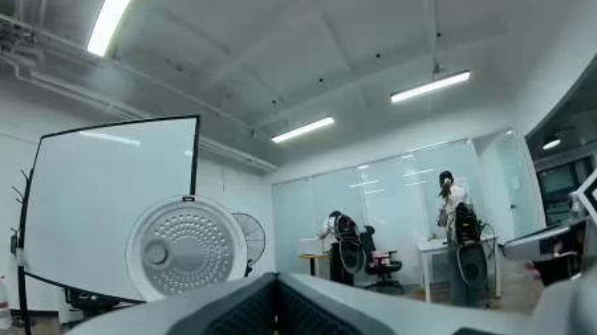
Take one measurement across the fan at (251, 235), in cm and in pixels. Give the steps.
True size ≈ 69.3 cm
Edges: (246, 213), (257, 261)
Apparent size = √((257 − 246)² + (261 − 213)²) = 49 px
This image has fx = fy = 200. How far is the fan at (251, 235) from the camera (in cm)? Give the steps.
Depth = focal length × true size ÷ apparent size = 200 × 69.3 ÷ 49 = 282.9 cm
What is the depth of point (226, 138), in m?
4.208
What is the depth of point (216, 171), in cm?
404.7
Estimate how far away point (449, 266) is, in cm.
245.7
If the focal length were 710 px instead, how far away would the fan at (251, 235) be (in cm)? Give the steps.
Depth = focal length × true size ÷ apparent size = 710 × 69.3 ÷ 49 = 1004.1 cm
